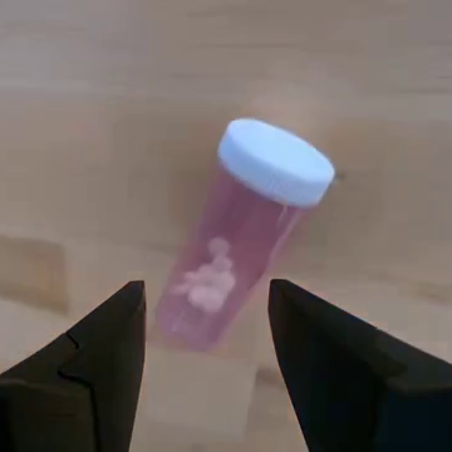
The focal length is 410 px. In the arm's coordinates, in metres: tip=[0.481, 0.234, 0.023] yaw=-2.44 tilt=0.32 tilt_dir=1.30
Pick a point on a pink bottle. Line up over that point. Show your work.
Pink bottle: pixel (236, 239)
Going straight down, the gripper lands at: (223, 264)
Offset right in the image ≈ 0.003 m
Offset up in the image ≈ 0.009 m
Image right, in the arm's axes = (cos(yaw), sin(yaw)) = (cos(-2.44), sin(-2.44)) = (-0.764, -0.645)
Image up, in the arm's axes = (-sin(yaw), cos(yaw)) = (0.645, -0.764)
Move = offset right × image right + offset up × image up = 0.003 × (-0.764, -0.645) + 0.009 × (0.645, -0.764) = (0.004, -0.009) m
New position = tip + move = (0.481, 0.234) + (0.004, -0.009) = (0.485, 0.225) m
Length of the move = √(0.004² + (-0.009)²) = 0.010 m
Lined up before moving (within 0.02 m)? 0.010 < 0.02, so yes
